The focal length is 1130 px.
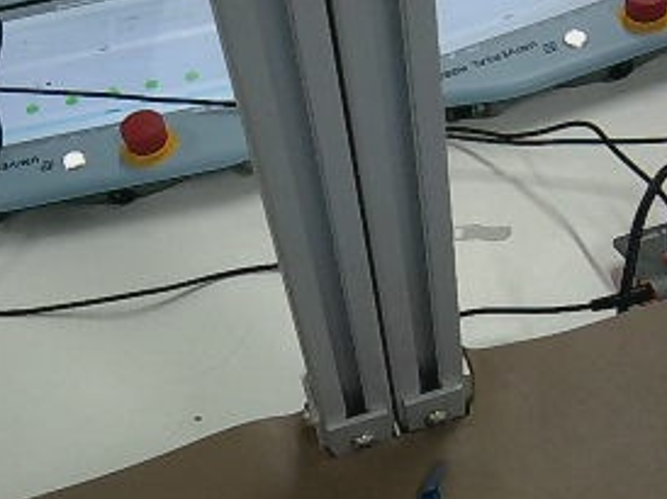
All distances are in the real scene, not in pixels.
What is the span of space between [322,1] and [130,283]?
41.8 cm

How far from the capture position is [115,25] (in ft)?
2.731

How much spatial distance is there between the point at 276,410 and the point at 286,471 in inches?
6.04

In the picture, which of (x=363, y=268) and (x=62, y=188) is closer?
(x=363, y=268)

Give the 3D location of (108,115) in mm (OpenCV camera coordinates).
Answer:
(-151, -89, 765)

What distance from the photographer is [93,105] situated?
776 mm

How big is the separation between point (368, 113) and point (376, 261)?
0.217 ft

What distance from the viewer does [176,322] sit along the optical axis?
26.71 inches

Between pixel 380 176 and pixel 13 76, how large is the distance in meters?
0.514

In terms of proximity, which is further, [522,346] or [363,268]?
[522,346]

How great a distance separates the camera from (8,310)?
70.4 cm

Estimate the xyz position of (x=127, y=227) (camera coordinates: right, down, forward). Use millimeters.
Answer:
(-134, -14, 738)

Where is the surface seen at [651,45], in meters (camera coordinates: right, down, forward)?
(0.206, -0.132, 0.742)

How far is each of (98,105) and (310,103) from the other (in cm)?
46.7

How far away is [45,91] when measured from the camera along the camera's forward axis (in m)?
0.794

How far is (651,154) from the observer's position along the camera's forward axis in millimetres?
713

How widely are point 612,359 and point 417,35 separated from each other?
21.7 centimetres

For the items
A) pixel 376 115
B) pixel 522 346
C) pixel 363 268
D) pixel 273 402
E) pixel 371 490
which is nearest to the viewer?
pixel 376 115

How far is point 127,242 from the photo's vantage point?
2.393ft

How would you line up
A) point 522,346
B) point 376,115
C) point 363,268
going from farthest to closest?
point 522,346 > point 363,268 > point 376,115

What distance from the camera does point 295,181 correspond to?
0.360m

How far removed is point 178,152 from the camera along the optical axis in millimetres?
731
